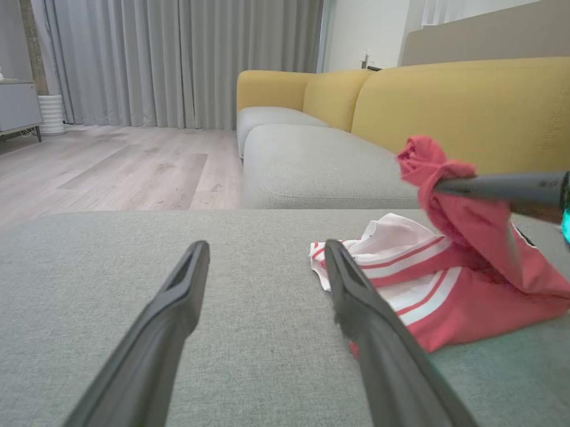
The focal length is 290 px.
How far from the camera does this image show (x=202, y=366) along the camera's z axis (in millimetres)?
190

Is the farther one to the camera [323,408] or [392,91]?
[392,91]

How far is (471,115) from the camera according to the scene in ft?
2.795

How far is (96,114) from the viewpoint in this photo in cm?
330.9

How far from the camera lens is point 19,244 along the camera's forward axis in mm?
318

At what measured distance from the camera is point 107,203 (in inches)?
51.69

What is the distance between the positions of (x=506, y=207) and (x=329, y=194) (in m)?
0.457

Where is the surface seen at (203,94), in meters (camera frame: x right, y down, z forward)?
(-0.980, -1.427, 3.456)

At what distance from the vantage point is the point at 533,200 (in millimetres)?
187

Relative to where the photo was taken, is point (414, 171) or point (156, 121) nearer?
point (414, 171)

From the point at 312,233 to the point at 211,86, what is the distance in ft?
11.628

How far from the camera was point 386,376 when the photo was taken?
0.061 metres

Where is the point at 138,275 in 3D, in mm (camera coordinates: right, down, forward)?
(-142, 60, 269)

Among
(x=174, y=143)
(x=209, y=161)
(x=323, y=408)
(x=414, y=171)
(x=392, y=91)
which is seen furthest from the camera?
(x=174, y=143)

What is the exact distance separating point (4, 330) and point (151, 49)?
3772 mm

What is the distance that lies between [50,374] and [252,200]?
0.586m

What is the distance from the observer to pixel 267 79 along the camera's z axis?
2692 millimetres
